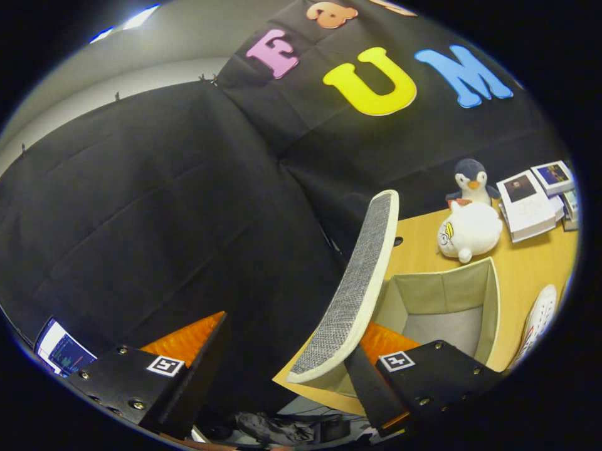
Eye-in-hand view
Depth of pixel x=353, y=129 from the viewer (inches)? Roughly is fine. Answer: 30 in.
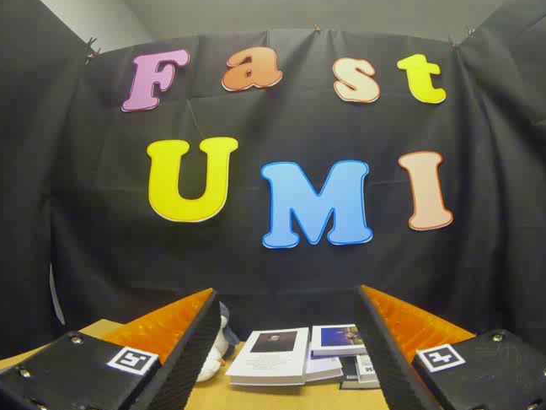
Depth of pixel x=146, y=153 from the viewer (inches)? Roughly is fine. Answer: 38 in.
